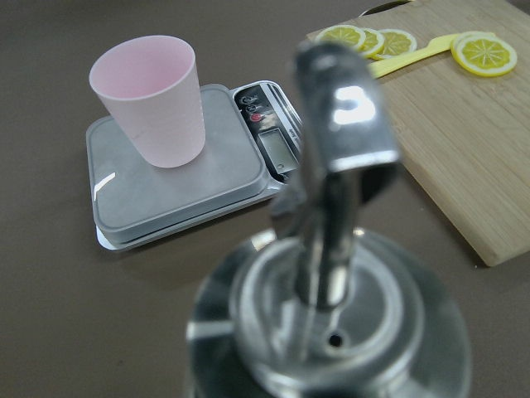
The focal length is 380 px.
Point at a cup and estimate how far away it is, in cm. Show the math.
Position in the image: (144, 79)
Edges: (137, 38), (156, 166)
Span in pixels = sqrt((156 - 137)^2 + (166 - 38)^2) = 129 px
Actual span ≈ 9.9 cm
Distance = focal length * actual span / span in pixels = 380 * 9.9 / 129 = 29.2 cm
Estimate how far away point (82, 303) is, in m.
0.304
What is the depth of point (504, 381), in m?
0.241
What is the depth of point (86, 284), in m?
0.313
